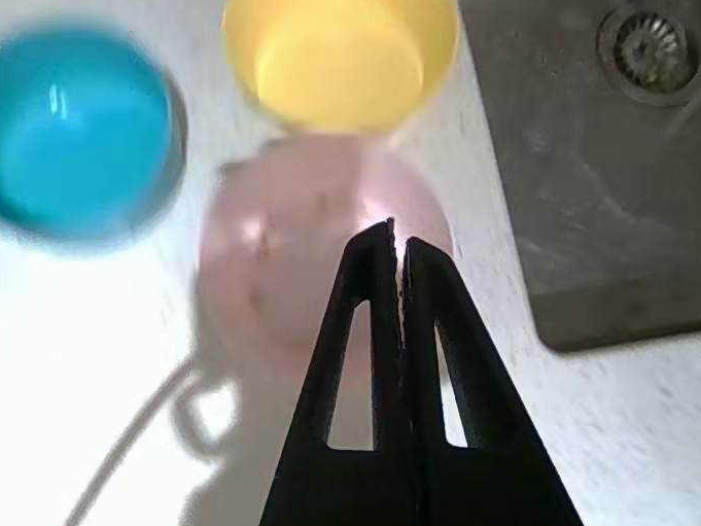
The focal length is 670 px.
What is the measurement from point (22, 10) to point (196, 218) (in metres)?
0.165

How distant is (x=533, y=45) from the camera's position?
2.176ft

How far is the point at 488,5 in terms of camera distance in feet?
2.195

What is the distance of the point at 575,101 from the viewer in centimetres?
65.3

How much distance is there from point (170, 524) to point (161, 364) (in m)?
0.080

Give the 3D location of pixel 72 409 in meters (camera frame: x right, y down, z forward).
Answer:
(-0.144, 0.076, 0.341)

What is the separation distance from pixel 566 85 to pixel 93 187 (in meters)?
0.473

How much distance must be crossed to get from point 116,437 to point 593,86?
542mm

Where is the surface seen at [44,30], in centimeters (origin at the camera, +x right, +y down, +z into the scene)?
(-15.2, -11.6, 33.0)

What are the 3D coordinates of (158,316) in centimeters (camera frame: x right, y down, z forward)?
(-10.2, 2.9, 35.3)

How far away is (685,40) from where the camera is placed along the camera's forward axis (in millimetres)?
672

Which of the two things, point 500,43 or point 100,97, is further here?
point 500,43

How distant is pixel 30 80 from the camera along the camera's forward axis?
35.3 cm

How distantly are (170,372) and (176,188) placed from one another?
10.0cm

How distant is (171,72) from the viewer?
384 millimetres

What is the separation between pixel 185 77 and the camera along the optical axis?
1.259 ft

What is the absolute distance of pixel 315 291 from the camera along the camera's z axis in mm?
363

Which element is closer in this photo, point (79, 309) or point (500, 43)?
point (79, 309)

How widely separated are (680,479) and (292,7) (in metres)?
0.329

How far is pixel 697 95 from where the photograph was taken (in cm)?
63.2

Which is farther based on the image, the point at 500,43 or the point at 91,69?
the point at 500,43
